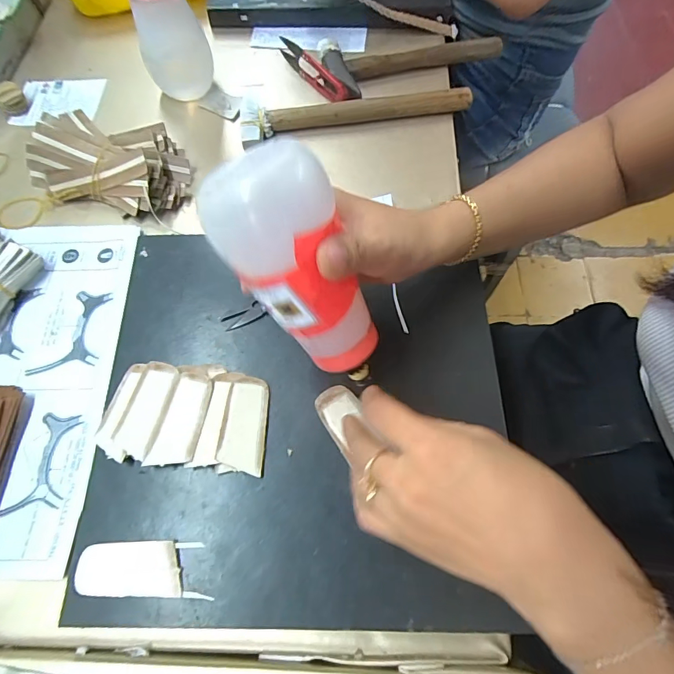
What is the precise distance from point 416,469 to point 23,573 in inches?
11.53

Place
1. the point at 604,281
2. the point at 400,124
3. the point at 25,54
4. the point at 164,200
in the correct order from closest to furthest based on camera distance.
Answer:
the point at 164,200 < the point at 400,124 < the point at 25,54 < the point at 604,281

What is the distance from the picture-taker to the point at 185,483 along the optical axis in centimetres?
29.3

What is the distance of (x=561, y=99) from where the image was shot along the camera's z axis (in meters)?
0.74

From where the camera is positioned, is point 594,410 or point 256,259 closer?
point 256,259

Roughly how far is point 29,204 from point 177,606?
0.41 m

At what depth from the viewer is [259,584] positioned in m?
0.27

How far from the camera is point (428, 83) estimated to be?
493 millimetres

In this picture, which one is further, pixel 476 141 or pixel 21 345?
pixel 476 141

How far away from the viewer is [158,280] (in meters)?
0.36

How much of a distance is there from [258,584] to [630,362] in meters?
0.33

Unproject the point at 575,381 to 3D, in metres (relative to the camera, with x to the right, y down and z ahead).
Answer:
(0.212, 0.039, 0.364)

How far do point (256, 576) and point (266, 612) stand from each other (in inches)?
0.84

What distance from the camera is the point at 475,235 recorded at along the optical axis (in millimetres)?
286

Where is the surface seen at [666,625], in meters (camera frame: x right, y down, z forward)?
(0.134, 0.117, 0.166)

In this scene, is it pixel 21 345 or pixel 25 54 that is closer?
pixel 21 345

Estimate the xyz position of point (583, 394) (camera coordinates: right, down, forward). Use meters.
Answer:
(0.213, 0.050, 0.353)

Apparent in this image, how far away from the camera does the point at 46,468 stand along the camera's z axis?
1.044ft

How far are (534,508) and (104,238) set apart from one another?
1.367ft

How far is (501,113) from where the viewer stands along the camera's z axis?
0.61 meters

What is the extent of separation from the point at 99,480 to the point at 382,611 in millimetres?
213

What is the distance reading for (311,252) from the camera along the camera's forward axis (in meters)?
0.19

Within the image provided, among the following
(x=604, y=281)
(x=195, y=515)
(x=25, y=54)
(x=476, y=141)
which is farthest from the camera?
(x=604, y=281)
